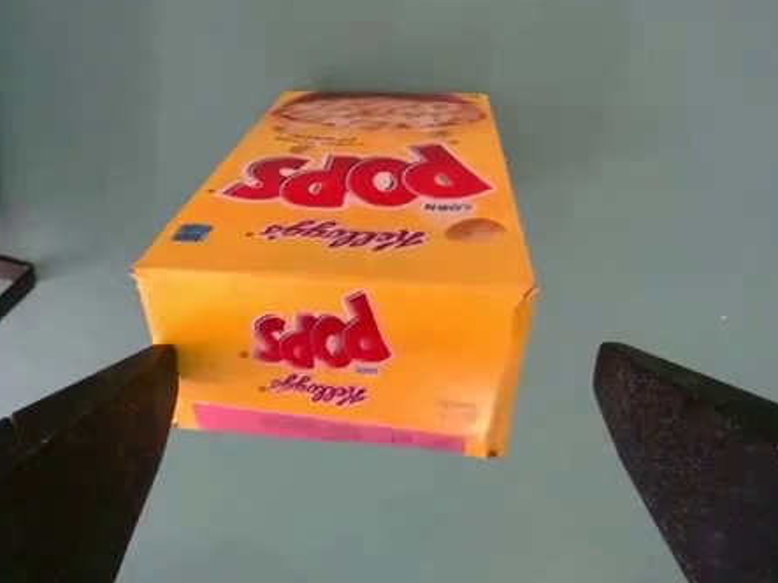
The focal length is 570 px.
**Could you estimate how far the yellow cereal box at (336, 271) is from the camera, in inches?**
3.9 inches

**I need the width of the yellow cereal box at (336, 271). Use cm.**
7.0 centimetres

